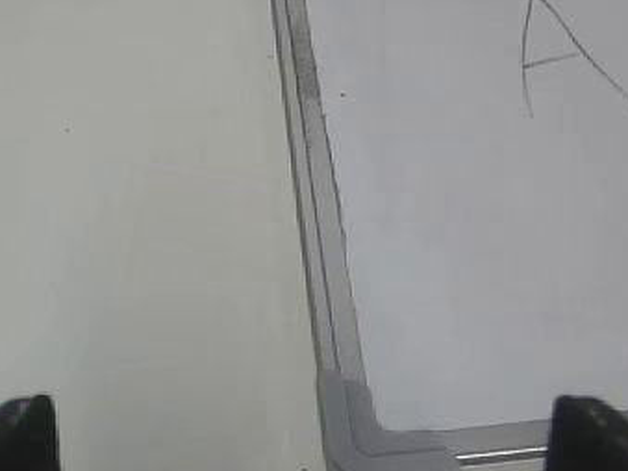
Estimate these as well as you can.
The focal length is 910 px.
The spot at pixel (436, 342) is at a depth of 0.37 meters.
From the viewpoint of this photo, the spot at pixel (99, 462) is 0.36 meters away.
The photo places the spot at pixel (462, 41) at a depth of 0.48 meters.
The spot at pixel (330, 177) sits 0.43 meters from the camera.
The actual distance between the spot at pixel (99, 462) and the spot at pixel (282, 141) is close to 0.18 meters.
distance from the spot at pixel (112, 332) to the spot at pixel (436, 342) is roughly 0.14 meters
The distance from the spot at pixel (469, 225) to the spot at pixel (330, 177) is 0.07 meters.
